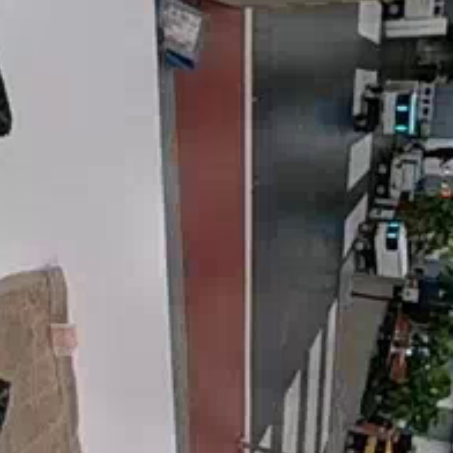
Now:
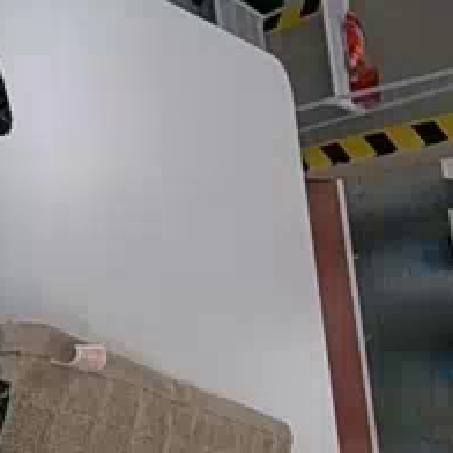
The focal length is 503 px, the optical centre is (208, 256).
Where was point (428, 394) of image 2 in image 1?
[305, 244]
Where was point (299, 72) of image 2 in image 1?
out of view
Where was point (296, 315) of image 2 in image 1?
[119, 75]
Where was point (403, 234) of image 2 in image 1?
[306, 86]
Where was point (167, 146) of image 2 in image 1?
out of view
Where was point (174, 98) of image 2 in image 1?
out of view
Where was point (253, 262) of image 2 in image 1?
out of view
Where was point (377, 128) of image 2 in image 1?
out of view
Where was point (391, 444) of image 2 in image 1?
[263, 286]
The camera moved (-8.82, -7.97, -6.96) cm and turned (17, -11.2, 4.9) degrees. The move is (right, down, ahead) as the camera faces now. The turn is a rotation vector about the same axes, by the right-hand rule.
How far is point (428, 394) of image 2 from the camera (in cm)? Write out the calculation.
Same point in image 1: (305, 244)
Lens distortion: small
With the camera's turn undone = (305, 244) rotated by (-17, 11.2, -4.9) degrees = (424, 387)
Disparity in y = 387 - 394 = -7 px, too small to triangulate
Depth ≈ 425.1 cm
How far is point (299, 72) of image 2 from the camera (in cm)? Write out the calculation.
Same point in image 1: out of view, so can't triangulate
Depth ≈ 214.6 cm
